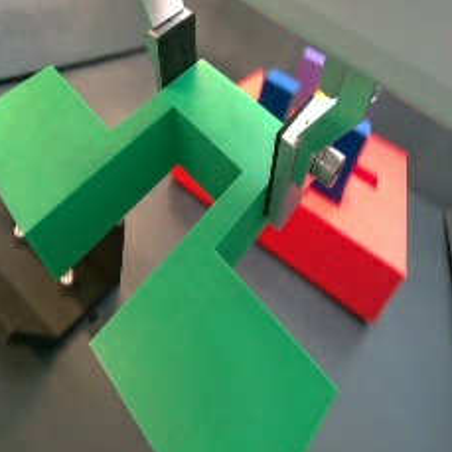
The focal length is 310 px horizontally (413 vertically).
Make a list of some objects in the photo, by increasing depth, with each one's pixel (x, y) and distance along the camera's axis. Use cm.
1. red box: [354, 249], 26.4 cm
2. blue block: [350, 145], 26.8 cm
3. blue block: [279, 89], 28.4 cm
4. purple block: [308, 72], 39.3 cm

